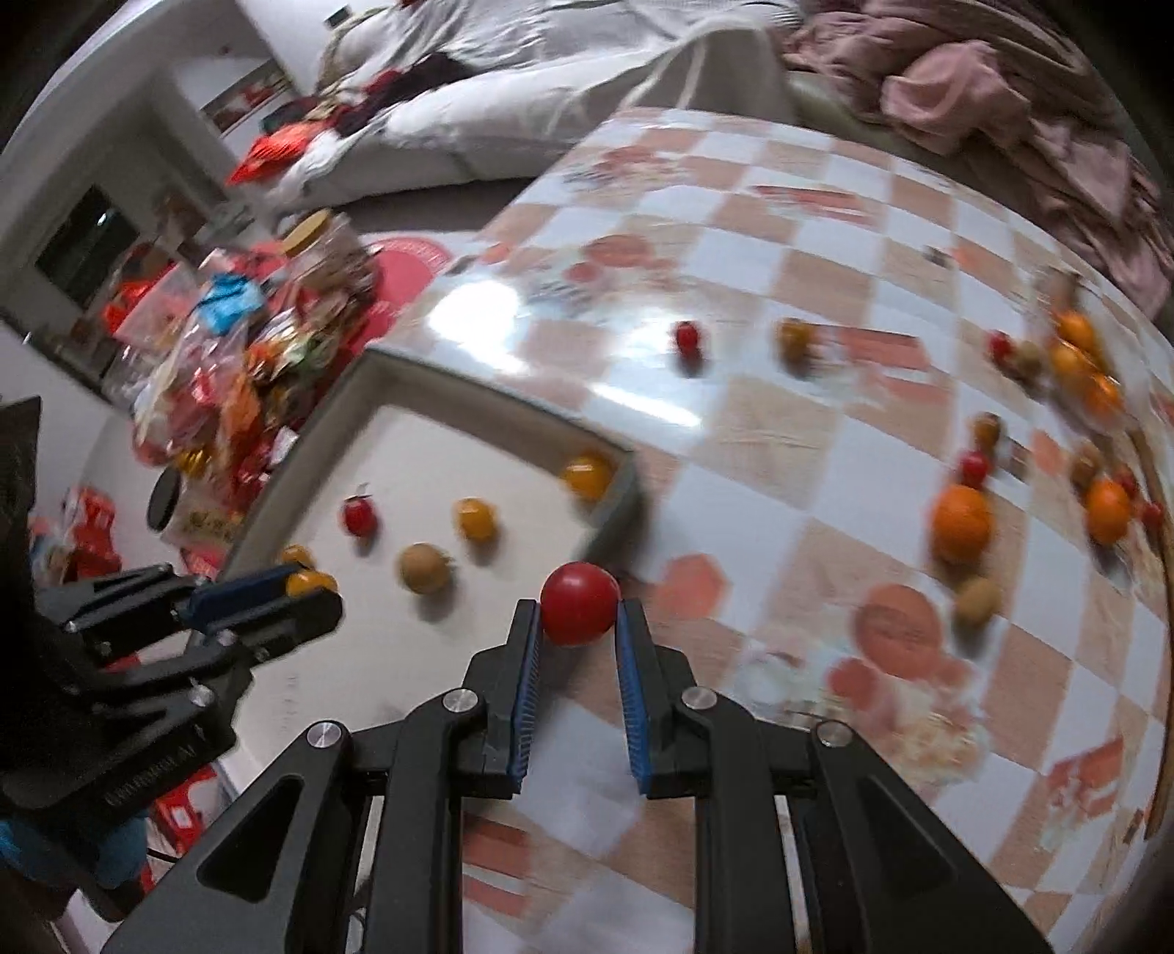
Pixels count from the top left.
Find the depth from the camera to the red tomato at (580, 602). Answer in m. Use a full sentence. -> The distance between the lens and the red tomato at (580, 602) is 0.115 metres.
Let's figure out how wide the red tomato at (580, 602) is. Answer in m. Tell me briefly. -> In reality, the red tomato at (580, 602) is 0.021 metres wide.
